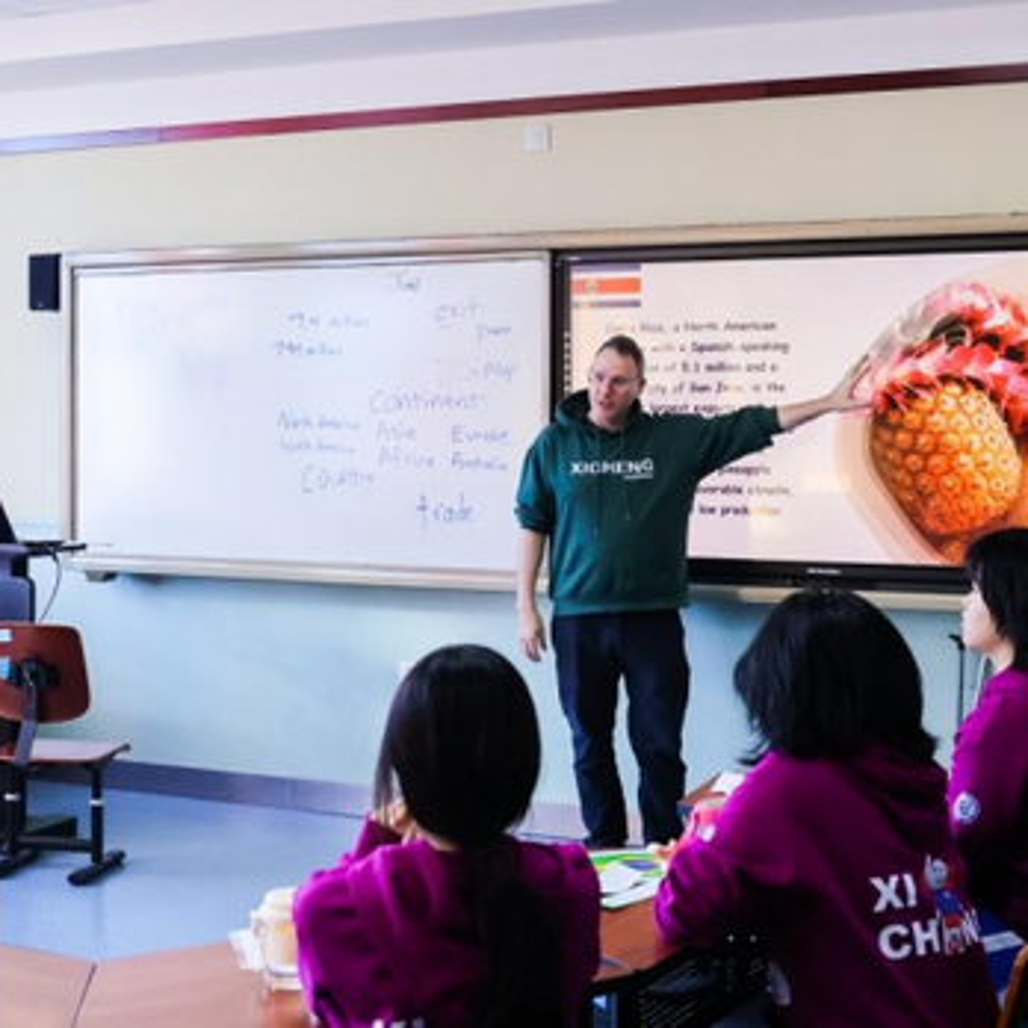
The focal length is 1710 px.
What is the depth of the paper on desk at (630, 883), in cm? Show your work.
Edges: (596, 874), (664, 874)
Real size ≈ 10.9 cm
Apparent size = 664 - 596 = 68 px
Depth = focal length × real size / apparent size = 1710 × 10.9 / 68 = 274.1 cm
